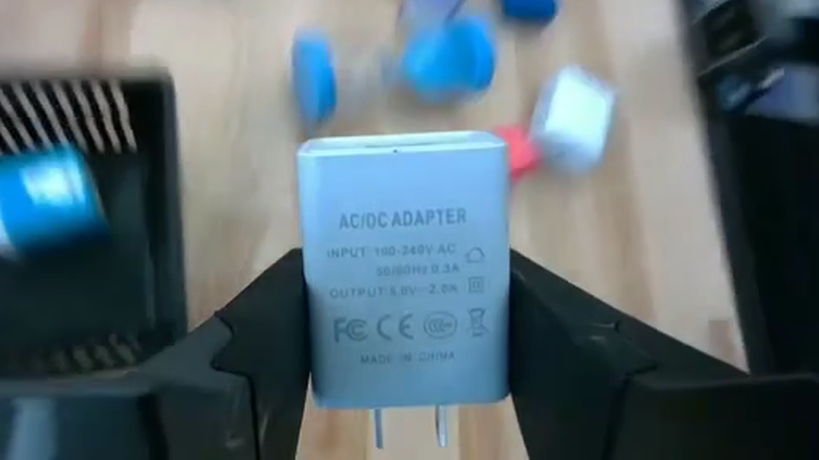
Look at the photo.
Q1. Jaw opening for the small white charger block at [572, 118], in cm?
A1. about 4.1 centimetres

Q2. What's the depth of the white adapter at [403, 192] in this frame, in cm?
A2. about 8.4 centimetres

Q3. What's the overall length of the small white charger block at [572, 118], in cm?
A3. about 5.9 centimetres

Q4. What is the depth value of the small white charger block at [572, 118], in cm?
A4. about 28.7 centimetres

